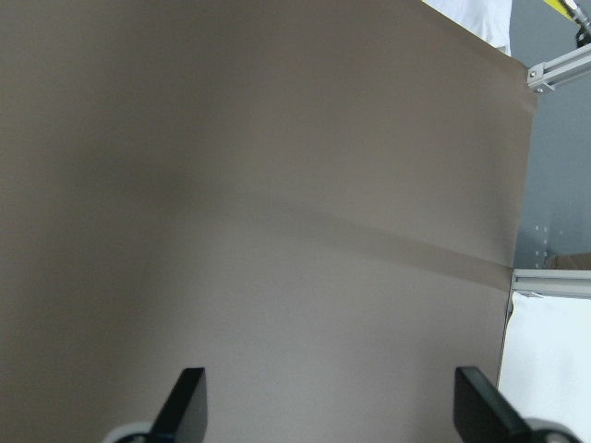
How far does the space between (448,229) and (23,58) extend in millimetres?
479

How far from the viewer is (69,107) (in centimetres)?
36.2

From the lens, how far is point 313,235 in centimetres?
45.4

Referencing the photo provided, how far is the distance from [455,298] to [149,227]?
1.232ft

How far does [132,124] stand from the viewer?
38.3cm

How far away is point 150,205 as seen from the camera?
1.265ft

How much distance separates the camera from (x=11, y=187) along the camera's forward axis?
1.111 feet

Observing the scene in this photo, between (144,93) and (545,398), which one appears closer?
(144,93)

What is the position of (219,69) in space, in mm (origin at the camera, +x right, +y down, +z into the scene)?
(-77, -150, 426)

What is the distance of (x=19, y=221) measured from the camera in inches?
13.37

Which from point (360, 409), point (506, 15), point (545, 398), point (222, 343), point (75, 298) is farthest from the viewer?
point (506, 15)

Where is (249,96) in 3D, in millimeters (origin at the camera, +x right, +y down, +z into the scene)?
(-48, -126, 438)

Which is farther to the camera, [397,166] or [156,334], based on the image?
[397,166]

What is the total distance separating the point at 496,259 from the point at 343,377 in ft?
0.905

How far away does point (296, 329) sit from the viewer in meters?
0.436

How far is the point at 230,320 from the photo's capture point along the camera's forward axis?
408mm

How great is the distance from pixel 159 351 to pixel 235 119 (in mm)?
231

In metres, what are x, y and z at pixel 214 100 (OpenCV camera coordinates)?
(-0.080, -0.118, 0.420)

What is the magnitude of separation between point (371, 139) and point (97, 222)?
306 mm

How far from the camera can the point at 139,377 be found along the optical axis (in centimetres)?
36.8

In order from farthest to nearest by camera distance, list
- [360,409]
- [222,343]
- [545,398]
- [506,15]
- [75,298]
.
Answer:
1. [506,15]
2. [545,398]
3. [360,409]
4. [222,343]
5. [75,298]

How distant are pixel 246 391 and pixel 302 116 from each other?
0.939 feet

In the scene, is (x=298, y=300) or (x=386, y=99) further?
(x=386, y=99)
